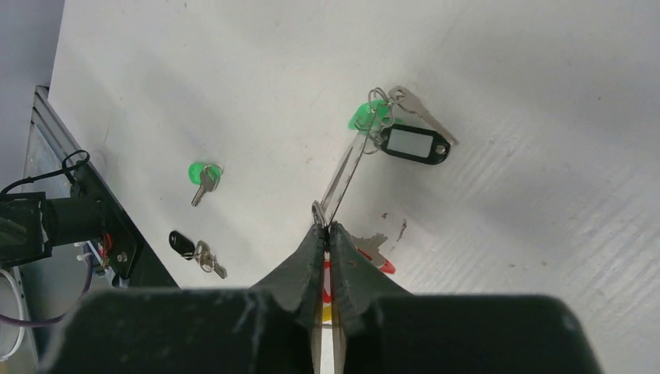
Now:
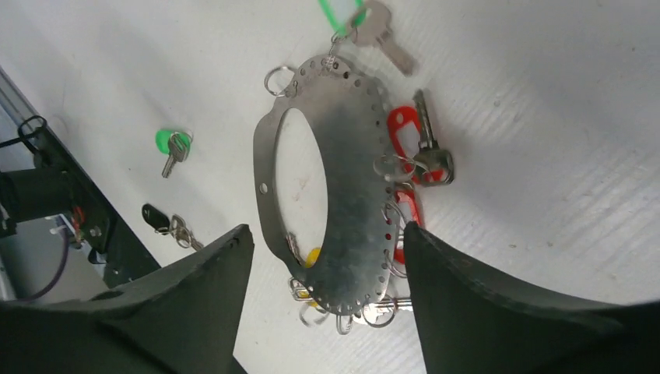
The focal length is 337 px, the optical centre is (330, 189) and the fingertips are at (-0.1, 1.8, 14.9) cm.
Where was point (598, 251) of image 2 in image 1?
[586, 268]
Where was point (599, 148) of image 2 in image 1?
[580, 178]
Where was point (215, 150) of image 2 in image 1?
[243, 181]
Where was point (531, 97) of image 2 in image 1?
[521, 136]
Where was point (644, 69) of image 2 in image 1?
[610, 114]
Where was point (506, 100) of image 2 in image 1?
[499, 138]
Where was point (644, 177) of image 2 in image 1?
[619, 202]
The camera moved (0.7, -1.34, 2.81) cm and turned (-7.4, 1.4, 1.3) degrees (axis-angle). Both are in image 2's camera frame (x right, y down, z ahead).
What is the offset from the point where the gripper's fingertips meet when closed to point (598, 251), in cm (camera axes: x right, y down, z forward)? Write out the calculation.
Match in image 1: (586, 268)
Lens distortion: small
Corrected for the turn = (586, 268) rotated by (7.4, -1.4, -1.3) degrees = (569, 217)
Parallax in y = 217 − 251 = -34 px
Pixels from centre = 217 − 189 = 28 px
Depth = (focal length × move down − pixels from centre × move ahead) ÷ parallax = (337 × (-1.34) − 28 × 2.81) ÷ (-34) = (-451.58 − 78.68) ÷ (-34) = -530.26 ÷ (-34) = 15.6 cm
Right of the camera = (x − centre x) × depth ÷ focal length = (598 − 330) × 15.6 ÷ 337 = 12.4 cm
Down from the camera = (y − centre y) × depth ÷ focal length = (251 − 189) × 15.6 ÷ 337 = 2.9 cm
From the fingertips = (right, down, depth) − fingertips = (12.4, 2.9, 15.6) − (-0.1, 1.8, 14.9) = (12.5, 1.1, 0.7) cm
Between the fingers? no
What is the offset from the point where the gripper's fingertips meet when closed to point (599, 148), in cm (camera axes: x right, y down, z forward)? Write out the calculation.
Match in image 1: (580, 178)
Lens distortion: small
Corrected for the turn = (580, 178) rotated by (7.4, -1.4, -1.3) degrees = (570, 129)
Parallax in x = 570 − 599 = -29 px
Pixels from centre = 570 − 330 = 240 px
Depth = (focal length × move right − pixels from centre × move ahead) ÷ parallax = (337 × 0.7 − 240 × 2.81) ÷ (-29) = (235.9 − 674.4) ÷ (-29) = -438.5 ÷ (-29) = 15.1 cm
Right of the camera ≈ 12.2 cm
Down from the camera ≈ -1.9 cm
From the fingertips = (right, down, depth) − fingertips = (12.2, -1.9, 15.1) − (-0.1, 1.8, 14.9) = (12.3, -3.7, 0.2) cm
Between the fingers? no
